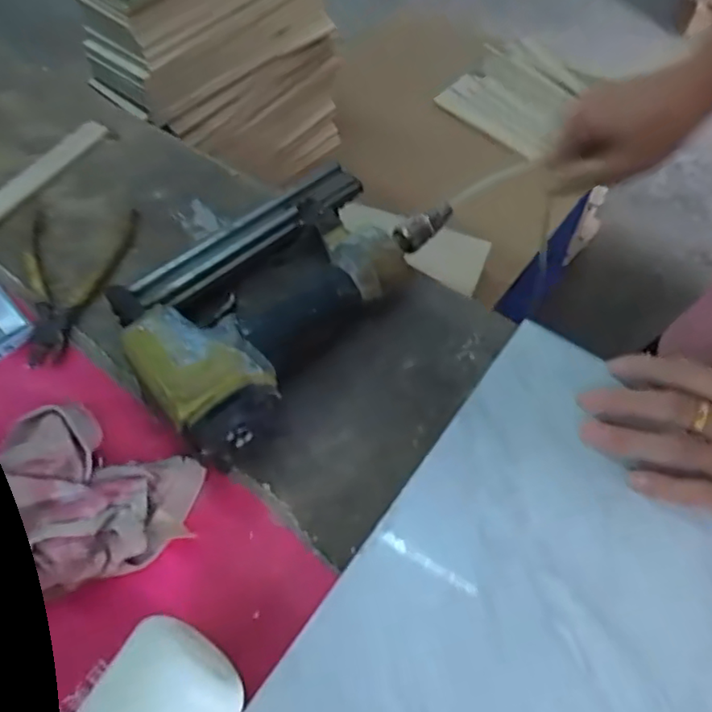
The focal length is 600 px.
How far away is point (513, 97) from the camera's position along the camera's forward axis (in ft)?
3.353

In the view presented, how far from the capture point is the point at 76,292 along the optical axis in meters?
0.448

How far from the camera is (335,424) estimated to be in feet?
1.309

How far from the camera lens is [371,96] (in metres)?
0.954

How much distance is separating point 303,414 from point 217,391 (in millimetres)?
73

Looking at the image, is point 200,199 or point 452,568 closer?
point 452,568

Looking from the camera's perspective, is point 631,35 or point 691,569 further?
point 631,35

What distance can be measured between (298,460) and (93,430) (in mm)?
135

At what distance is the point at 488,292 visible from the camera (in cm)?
75.4

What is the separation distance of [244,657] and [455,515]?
14.2 cm

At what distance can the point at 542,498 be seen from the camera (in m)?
0.360

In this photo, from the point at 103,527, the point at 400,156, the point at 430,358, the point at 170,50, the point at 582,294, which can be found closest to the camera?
the point at 103,527

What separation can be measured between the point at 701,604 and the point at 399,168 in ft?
2.777

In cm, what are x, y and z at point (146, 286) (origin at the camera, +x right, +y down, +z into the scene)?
(-14.9, -5.0, 42.5)

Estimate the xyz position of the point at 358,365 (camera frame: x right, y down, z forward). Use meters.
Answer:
(0.002, 0.006, 0.413)

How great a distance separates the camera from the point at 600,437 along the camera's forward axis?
14.61 inches

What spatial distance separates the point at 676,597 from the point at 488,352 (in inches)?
7.24

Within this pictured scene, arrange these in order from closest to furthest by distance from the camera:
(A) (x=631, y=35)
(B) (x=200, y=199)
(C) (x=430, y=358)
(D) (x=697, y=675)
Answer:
(D) (x=697, y=675), (C) (x=430, y=358), (B) (x=200, y=199), (A) (x=631, y=35)

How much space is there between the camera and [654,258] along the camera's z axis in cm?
133.9

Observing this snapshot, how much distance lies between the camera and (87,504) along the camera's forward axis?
1.156ft

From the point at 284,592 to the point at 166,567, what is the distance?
0.073 meters

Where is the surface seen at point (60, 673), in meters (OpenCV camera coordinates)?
(-0.163, 0.175, 0.330)

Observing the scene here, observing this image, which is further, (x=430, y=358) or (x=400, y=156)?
(x=400, y=156)
